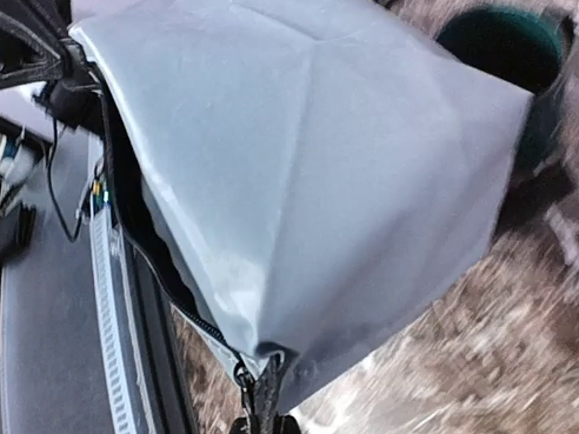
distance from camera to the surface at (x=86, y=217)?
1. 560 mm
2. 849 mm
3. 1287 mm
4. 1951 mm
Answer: 1
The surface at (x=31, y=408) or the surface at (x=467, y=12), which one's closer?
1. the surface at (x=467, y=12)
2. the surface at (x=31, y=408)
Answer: 1
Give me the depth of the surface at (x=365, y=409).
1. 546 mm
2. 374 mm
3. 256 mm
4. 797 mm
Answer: 3
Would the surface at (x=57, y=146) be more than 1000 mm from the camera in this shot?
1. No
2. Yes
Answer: 1
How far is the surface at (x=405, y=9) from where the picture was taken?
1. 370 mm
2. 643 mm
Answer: 1
